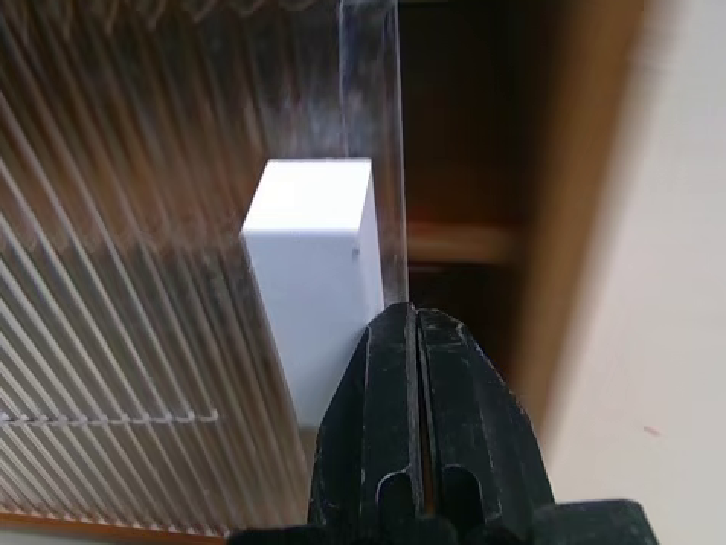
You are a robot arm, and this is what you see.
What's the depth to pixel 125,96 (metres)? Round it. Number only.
0.09

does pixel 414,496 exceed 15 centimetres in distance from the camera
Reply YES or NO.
NO

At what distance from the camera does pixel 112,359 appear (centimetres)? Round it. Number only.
14

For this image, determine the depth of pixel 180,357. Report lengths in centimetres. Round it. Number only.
13

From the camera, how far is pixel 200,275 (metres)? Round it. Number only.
0.11

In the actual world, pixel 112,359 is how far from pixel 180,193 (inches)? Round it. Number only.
2

